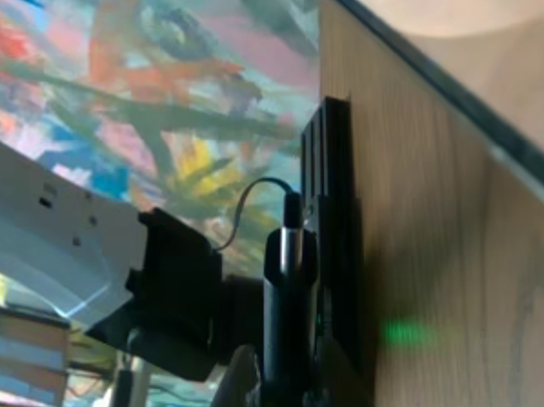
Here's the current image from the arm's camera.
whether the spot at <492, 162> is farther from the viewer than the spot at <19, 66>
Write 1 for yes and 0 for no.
0
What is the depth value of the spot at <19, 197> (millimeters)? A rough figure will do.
298 mm.
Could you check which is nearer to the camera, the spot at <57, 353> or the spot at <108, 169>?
The spot at <108, 169>.
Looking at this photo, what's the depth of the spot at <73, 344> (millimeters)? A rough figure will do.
1885 mm.
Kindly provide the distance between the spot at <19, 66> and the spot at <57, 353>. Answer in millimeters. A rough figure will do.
1184 mm.
